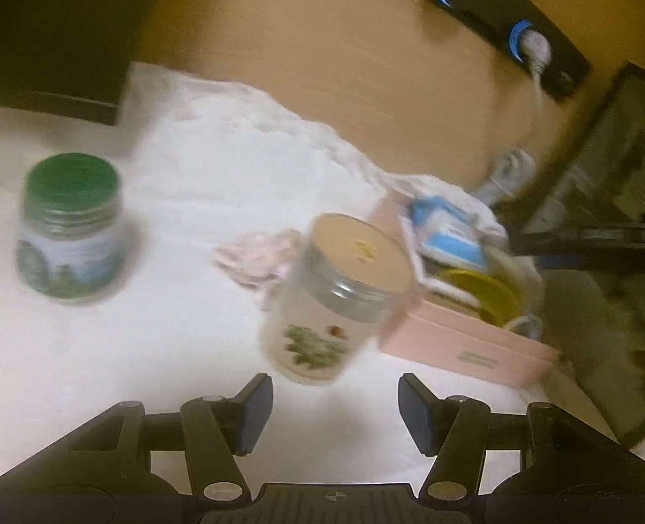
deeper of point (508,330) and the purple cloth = not found
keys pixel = not in frame
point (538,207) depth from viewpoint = 19.6 inches
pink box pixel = (465,346)
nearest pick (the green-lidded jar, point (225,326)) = the green-lidded jar
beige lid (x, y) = (363,252)
